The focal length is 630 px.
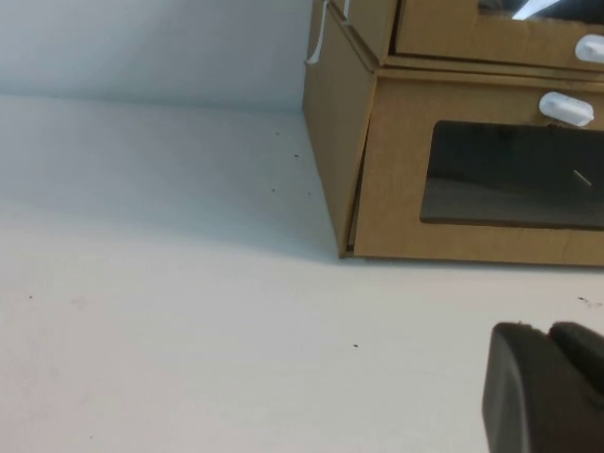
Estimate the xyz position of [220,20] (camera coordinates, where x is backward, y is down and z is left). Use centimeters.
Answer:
(-66.1, -21.4, 8.5)

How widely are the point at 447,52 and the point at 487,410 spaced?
29.8 cm

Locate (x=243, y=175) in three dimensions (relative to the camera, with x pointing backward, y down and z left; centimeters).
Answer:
(-57.0, -4.6, 5.3)

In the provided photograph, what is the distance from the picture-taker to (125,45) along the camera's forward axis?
2.179ft

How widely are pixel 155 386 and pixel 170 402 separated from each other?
0.046 ft

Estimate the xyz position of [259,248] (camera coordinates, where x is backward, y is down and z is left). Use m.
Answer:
(-0.464, 0.016, 0.031)

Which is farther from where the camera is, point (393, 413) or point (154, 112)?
point (154, 112)

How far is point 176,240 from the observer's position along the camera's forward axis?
1.512 ft

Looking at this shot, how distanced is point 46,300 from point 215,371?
11.9cm

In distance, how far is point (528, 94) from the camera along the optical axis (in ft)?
1.31

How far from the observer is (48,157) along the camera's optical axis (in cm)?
56.0

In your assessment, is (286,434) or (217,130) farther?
(217,130)

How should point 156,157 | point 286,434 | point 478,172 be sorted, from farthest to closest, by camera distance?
point 156,157
point 478,172
point 286,434

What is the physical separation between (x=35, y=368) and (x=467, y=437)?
0.745ft

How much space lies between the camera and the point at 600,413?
85 mm

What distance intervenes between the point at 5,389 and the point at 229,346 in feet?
0.39

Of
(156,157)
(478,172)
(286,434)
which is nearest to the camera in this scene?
(286,434)

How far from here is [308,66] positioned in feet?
2.19

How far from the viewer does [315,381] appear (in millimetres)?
346

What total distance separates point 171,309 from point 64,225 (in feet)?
0.43

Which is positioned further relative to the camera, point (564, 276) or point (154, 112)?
point (154, 112)

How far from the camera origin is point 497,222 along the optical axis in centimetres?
45.8

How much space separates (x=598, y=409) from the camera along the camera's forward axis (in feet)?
0.28
